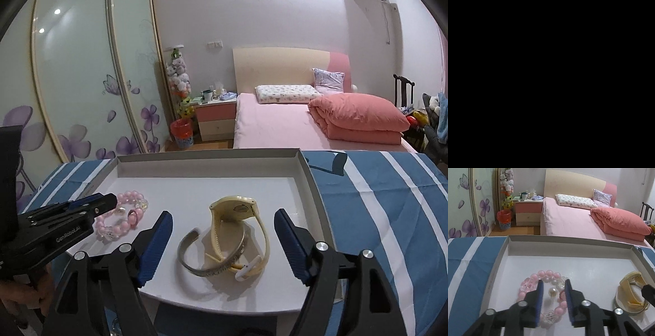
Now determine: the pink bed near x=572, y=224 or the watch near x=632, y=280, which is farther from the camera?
pink bed

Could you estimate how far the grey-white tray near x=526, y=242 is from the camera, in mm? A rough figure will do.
217

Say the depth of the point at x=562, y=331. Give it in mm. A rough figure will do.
113

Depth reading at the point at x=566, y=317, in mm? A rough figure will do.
129

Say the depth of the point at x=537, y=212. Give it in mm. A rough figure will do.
1699

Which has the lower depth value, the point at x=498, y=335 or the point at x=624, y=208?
point at x=498, y=335

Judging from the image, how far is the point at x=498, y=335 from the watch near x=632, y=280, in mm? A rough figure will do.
212

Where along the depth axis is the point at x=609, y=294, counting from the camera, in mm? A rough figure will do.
161

